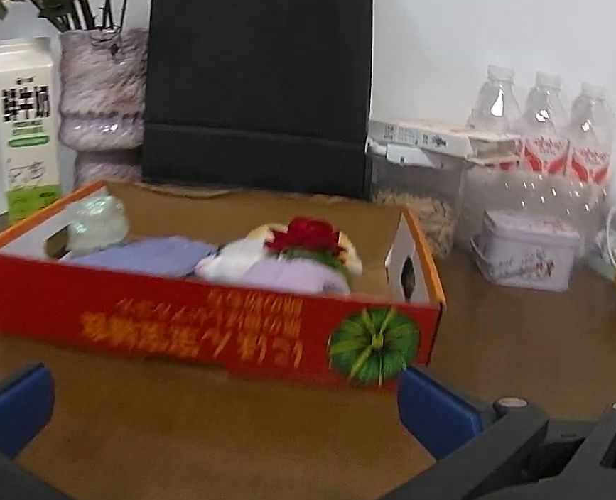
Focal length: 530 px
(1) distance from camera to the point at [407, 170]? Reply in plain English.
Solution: The distance from the camera to the point at [407, 170] is 0.569 m.
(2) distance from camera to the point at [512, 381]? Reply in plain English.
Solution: The distance from the camera to the point at [512, 381] is 0.378 m.
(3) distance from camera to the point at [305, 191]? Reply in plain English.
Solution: The distance from the camera to the point at [305, 191] is 0.579 m.
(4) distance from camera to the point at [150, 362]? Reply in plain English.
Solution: The distance from the camera to the point at [150, 362] is 0.358 m.
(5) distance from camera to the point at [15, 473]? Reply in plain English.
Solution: The distance from the camera to the point at [15, 473] is 0.060 m.
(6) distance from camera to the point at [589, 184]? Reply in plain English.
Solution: The distance from the camera to the point at [589, 184] is 0.582 m.
